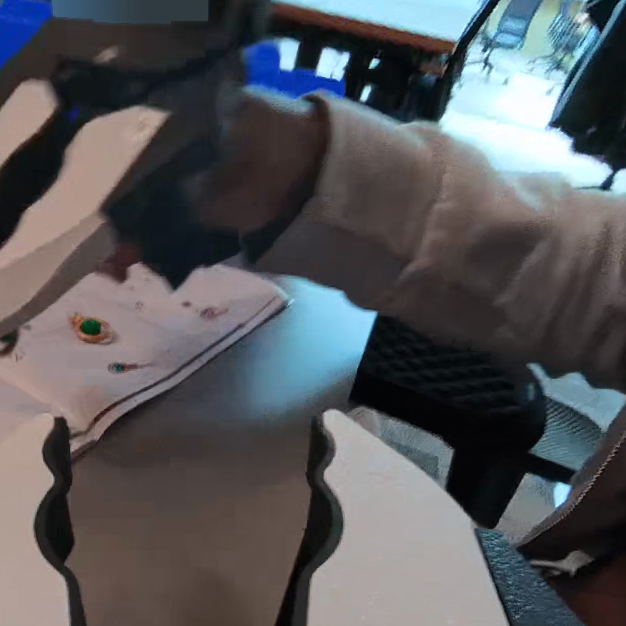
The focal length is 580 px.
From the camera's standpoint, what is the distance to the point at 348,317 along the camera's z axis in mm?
396

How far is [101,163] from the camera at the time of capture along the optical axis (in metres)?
0.189

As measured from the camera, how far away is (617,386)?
1.217ft

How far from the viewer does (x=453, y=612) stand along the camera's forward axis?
0.245 ft

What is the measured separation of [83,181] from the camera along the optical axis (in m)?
0.185

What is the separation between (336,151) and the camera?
0.277 metres

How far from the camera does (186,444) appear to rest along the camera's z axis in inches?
9.45
